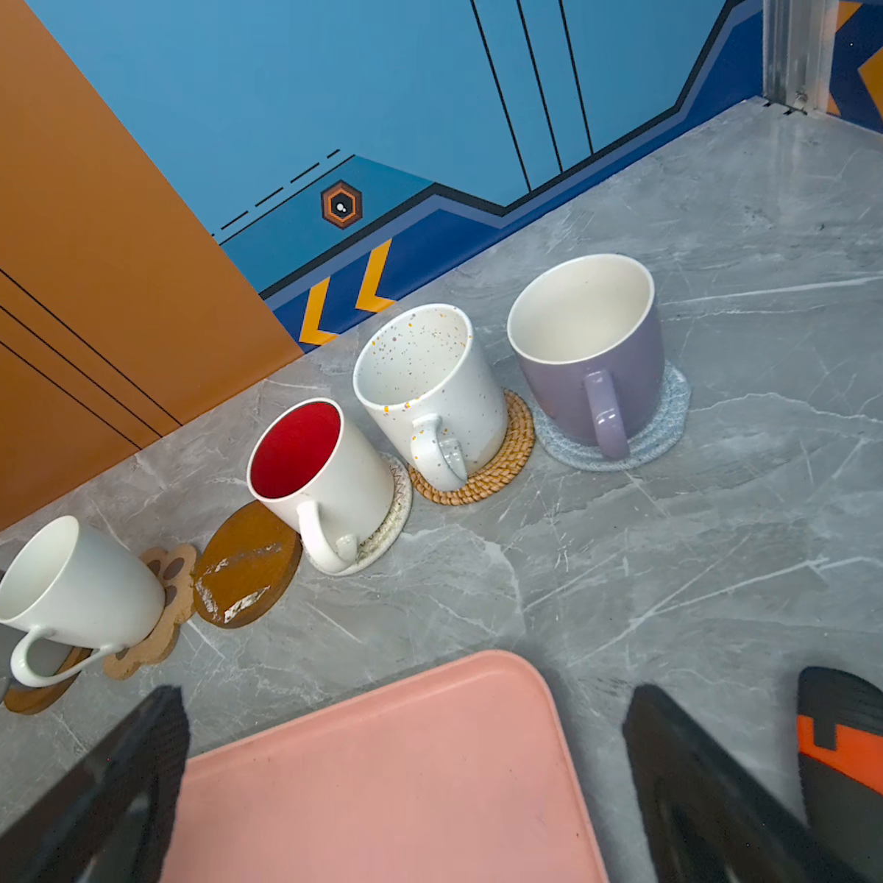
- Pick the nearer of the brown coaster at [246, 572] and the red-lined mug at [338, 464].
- The red-lined mug
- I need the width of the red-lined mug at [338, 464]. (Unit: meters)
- 0.077 m
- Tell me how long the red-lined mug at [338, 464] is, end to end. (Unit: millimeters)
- 109 mm
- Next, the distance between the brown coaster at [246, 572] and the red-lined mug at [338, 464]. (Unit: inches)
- 6.0 in
